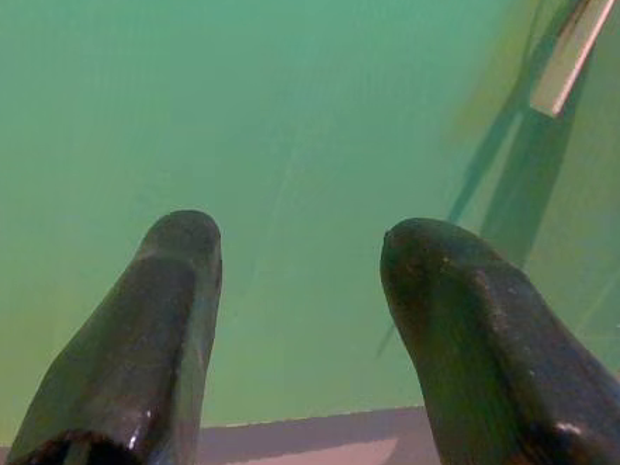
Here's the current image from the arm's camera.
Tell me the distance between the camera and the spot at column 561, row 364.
0.064 m

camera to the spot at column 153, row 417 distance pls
0.058 m

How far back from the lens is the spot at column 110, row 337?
0.063 m

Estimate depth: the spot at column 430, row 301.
0.085 m

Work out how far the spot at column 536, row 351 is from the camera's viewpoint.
0.065 m

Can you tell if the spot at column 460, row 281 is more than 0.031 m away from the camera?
yes

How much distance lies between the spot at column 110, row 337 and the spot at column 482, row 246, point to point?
0.052 m

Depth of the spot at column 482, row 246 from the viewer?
0.084 m

